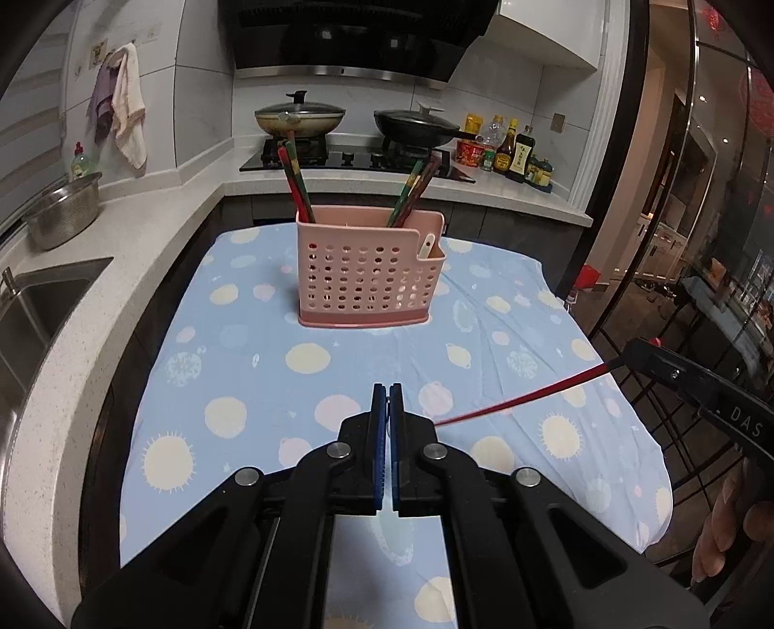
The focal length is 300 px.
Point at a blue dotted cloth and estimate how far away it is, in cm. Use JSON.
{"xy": [245, 385], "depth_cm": 30.0}
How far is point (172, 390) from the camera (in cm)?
26.9
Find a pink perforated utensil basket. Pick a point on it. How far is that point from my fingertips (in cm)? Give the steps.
Where the fingertips would meet: at (387, 391), depth ≈ 13.1 cm
Pink perforated utensil basket: at (361, 271), depth ≈ 34.9 cm
Forward = object depth - fingertip depth = 34.9 - 13.1 = 21.8 cm
Right of the fingertips ≈ -3.1 cm
Down from the fingertips ≈ -8.5 cm
Straight-line distance = sqrt(forward^2 + right^2 + down^2) = sqrt(21.8^2 + (-3.1)^2 + (-8.5)^2) = 23.6 cm
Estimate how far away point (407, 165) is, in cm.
92.8
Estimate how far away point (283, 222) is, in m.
0.783
